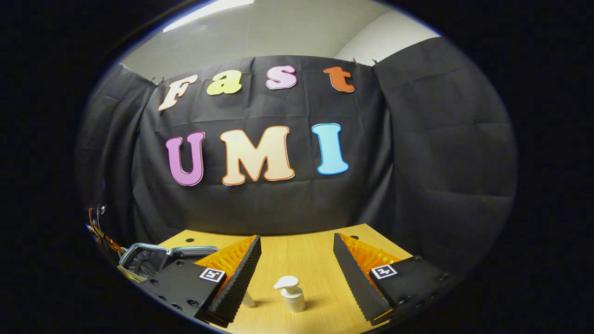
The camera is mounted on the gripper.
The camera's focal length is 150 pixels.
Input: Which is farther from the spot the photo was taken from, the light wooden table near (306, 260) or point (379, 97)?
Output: point (379, 97)
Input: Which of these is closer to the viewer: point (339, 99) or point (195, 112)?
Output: point (195, 112)
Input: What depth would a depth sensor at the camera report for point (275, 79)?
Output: around 30.5 inches
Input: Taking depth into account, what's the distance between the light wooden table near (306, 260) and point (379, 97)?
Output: around 49.4 inches
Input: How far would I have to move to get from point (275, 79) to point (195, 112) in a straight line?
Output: around 21.7 inches
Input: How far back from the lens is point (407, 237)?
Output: around 25.6 inches
